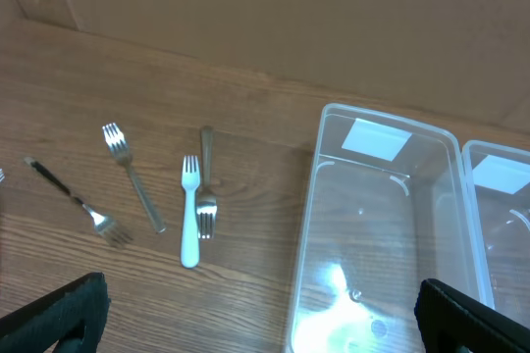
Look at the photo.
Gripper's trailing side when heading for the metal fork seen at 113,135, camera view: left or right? right
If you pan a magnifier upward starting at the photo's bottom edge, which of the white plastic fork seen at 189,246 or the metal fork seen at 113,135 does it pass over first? the white plastic fork
